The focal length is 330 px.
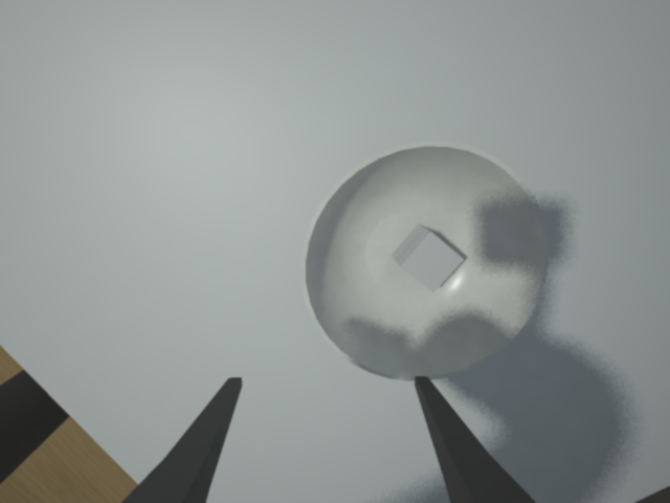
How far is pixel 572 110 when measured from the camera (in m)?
0.245

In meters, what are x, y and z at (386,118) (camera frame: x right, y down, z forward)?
(0.038, -0.096, 0.242)

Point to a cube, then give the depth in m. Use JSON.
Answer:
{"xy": [426, 258], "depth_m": 0.231}

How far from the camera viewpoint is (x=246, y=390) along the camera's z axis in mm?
291

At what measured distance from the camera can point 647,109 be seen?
247mm

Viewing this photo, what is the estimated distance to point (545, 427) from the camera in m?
0.313

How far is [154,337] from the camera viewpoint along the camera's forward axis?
0.907ft

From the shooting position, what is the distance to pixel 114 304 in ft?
0.880

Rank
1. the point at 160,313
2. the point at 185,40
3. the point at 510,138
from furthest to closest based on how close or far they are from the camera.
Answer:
1. the point at 160,313
2. the point at 510,138
3. the point at 185,40

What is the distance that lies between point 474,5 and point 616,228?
20.3 centimetres

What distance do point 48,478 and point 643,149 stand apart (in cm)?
157.7

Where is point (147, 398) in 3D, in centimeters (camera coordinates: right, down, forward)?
(-16.3, 12.8, 29.0)

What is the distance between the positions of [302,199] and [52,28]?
19.7 cm

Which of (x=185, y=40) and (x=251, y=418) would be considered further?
(x=251, y=418)

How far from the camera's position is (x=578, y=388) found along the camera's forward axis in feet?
0.996

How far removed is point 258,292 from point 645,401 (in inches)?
14.52

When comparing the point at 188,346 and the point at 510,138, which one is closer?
the point at 510,138

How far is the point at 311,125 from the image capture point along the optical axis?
0.241 metres
